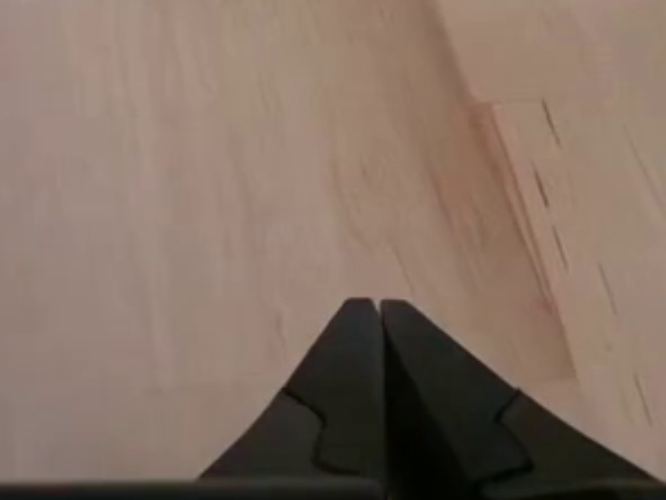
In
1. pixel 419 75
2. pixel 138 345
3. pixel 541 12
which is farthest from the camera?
pixel 541 12

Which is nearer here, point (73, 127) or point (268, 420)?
point (268, 420)

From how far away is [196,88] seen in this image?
16.8cm

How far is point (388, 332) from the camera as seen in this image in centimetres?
9.4

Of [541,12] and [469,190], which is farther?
[541,12]

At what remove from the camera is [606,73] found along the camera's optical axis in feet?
0.67

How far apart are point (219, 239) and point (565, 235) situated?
83 mm

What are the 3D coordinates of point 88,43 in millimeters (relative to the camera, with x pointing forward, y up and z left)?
(166, 48, 57)

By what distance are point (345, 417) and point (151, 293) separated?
0.276 feet

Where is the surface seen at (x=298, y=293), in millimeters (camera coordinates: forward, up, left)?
(154, -9, 7)

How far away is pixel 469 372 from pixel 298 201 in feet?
0.29

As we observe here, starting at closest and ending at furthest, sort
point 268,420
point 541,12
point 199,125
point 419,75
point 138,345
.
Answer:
point 268,420 < point 138,345 < point 199,125 < point 419,75 < point 541,12

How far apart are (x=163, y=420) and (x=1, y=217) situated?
5.2cm

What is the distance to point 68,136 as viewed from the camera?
0.510ft

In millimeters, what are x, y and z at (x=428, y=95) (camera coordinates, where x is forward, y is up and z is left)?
(184, 39, -24)

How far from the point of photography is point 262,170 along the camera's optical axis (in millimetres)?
164

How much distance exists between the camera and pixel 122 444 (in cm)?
13.4

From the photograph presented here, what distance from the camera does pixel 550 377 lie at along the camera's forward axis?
160 millimetres

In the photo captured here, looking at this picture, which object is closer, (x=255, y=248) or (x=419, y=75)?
(x=255, y=248)

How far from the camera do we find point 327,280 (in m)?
0.16

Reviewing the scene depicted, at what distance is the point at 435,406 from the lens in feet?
0.24

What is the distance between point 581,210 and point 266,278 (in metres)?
0.08

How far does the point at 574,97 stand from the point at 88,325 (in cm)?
13.7
